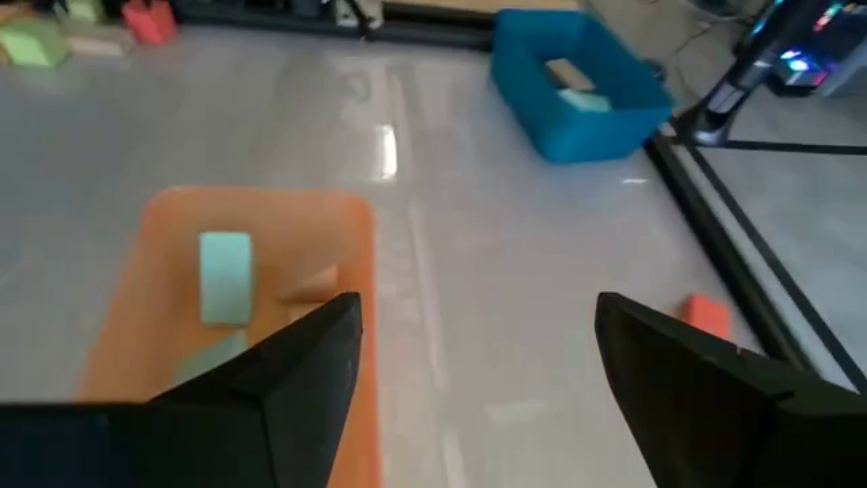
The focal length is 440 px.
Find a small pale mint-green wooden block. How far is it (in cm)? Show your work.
Position in the image: (224, 246)
Endpoints: (226, 232), (226, 324)
Size in the image = 324 − 232 = 92 px
True size ≈ 5.9 cm
Depth = focal length × true size / size in the image = 440 × 5.9 / 92 = 28.2 cm
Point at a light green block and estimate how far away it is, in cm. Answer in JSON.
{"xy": [31, 35], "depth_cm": 38.9}
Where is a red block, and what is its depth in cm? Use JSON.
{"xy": [152, 31], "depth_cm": 44.6}
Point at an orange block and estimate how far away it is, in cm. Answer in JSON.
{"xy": [702, 312], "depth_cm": 33.3}
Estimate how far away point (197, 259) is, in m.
0.278
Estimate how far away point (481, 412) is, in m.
0.275
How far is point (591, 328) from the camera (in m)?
0.326
